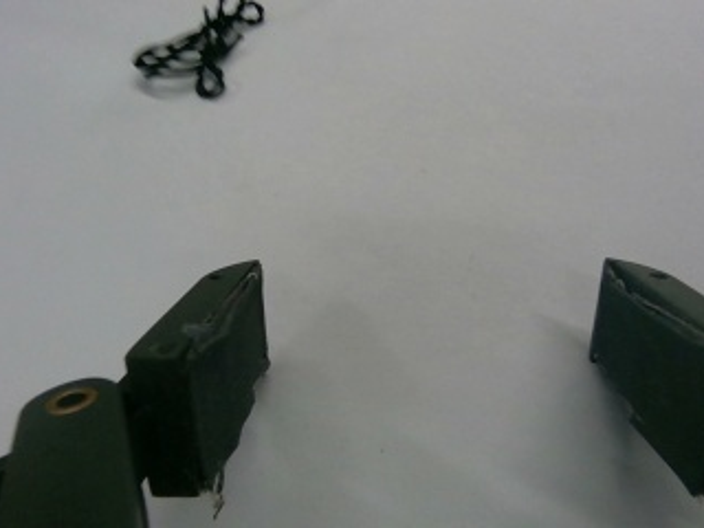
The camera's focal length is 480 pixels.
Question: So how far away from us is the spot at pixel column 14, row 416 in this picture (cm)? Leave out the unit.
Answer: 11.4

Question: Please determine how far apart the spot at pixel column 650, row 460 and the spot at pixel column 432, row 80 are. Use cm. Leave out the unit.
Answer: 14.3

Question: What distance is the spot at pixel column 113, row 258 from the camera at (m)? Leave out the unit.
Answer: 0.139

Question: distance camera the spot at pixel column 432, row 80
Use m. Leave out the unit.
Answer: 0.179

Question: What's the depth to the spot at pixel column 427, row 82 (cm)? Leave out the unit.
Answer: 17.9

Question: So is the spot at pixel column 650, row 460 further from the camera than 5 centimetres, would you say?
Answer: yes

